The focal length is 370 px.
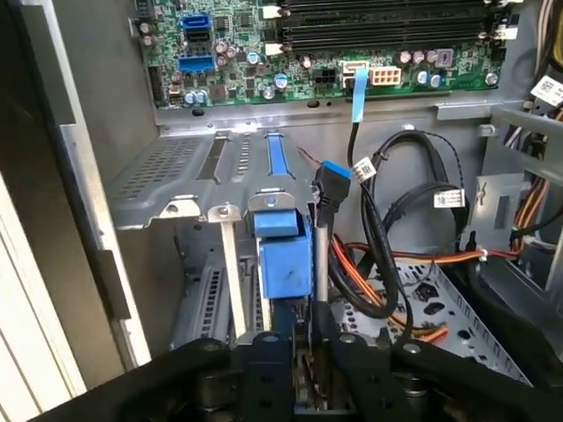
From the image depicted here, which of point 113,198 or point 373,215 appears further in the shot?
point 373,215

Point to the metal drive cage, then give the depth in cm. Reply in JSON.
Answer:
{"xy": [190, 179], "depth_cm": 18.0}

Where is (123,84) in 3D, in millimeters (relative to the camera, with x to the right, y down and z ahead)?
(-91, -73, 211)

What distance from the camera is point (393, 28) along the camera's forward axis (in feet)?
0.80

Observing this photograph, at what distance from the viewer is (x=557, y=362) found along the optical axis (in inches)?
8.30

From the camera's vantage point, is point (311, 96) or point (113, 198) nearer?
point (113, 198)

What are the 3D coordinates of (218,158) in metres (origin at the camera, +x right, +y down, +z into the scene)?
(-0.036, -0.030, 0.212)

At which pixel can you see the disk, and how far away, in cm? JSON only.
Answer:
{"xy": [281, 249], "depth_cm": 14.9}

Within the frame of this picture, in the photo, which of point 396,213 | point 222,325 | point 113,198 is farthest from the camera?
point 396,213

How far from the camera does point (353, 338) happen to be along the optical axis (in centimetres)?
11.8

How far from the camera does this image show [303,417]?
0.266 feet

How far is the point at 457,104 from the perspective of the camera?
28.0 cm

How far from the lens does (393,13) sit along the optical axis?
240 mm

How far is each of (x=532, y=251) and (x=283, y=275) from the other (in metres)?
0.23

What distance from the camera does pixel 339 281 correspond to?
224 millimetres

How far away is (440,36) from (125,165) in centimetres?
21.8

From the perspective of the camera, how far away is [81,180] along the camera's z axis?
0.398ft

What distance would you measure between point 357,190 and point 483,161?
4.06 inches

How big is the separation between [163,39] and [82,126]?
0.15 m
